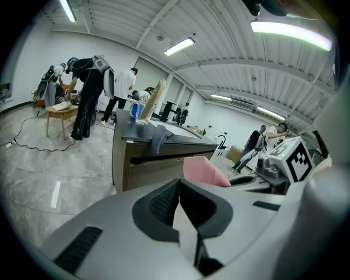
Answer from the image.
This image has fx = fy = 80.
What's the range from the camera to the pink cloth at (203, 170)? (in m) 0.145 metres
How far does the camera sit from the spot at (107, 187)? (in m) 0.613 metres
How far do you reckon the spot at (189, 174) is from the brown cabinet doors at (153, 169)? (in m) 0.211 metres
